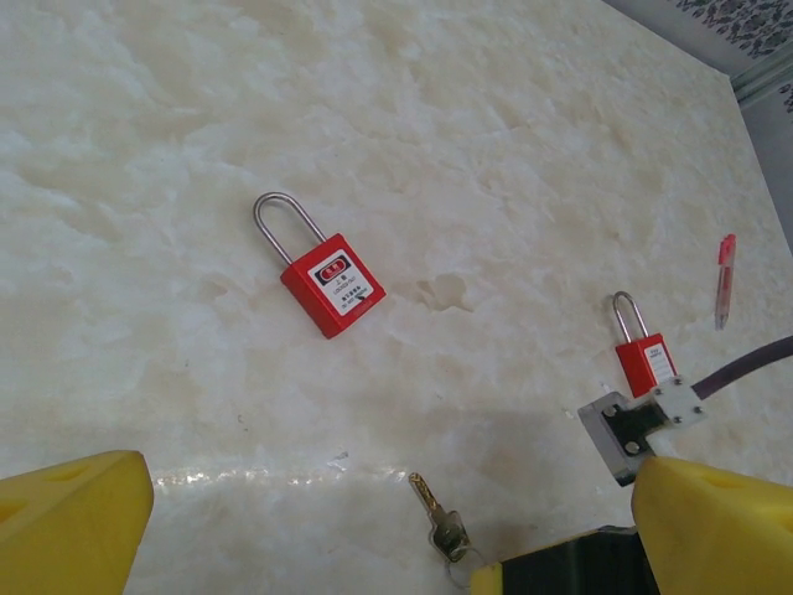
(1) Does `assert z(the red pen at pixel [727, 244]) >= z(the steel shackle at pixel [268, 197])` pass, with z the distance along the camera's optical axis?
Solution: Yes
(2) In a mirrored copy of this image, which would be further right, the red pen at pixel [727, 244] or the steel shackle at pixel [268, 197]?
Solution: The steel shackle
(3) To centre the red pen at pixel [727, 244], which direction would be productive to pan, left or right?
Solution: Right
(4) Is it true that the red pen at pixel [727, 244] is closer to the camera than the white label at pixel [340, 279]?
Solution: No
